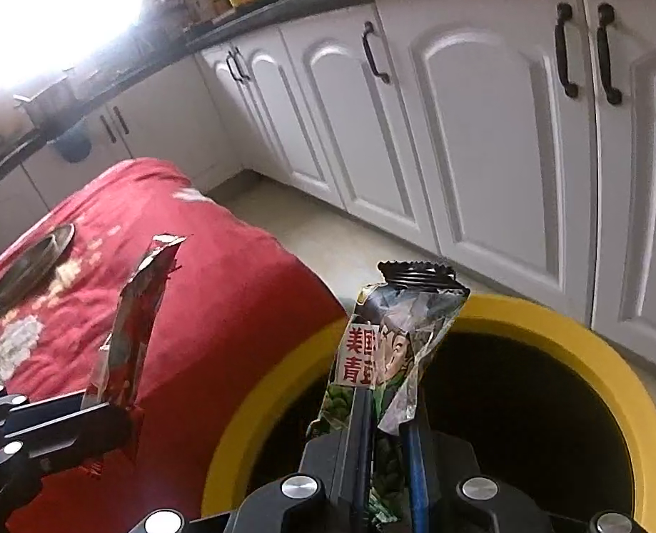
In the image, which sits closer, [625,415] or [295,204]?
[625,415]

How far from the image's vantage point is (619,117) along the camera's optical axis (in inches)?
16.66

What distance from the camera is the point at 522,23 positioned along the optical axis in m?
0.46

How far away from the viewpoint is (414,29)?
2.082 ft

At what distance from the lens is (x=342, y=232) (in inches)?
53.84

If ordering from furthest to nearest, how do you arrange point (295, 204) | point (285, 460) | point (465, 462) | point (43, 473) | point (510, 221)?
point (295, 204), point (510, 221), point (285, 460), point (43, 473), point (465, 462)

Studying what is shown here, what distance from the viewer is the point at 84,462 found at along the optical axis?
0.13 m

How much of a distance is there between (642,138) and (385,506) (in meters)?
0.52

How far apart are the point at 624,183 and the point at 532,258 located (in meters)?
0.28

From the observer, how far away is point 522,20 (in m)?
0.46

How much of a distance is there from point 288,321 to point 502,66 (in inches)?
18.81

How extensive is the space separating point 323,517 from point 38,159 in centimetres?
185.5

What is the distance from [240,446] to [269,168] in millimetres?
1512

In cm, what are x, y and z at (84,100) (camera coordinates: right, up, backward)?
(-102.2, 68.9, -151.6)

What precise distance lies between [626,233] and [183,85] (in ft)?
5.54

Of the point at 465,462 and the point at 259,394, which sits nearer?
the point at 465,462

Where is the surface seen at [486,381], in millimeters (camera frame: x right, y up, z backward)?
(115, -84, -298)

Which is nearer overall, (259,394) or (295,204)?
(259,394)

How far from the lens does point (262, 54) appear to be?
114.6 centimetres

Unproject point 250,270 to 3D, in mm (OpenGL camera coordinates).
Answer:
(-59, -2, -329)

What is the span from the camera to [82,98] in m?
1.64

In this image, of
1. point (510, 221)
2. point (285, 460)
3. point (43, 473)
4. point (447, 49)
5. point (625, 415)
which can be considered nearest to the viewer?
point (43, 473)

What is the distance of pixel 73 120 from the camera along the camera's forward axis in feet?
4.80
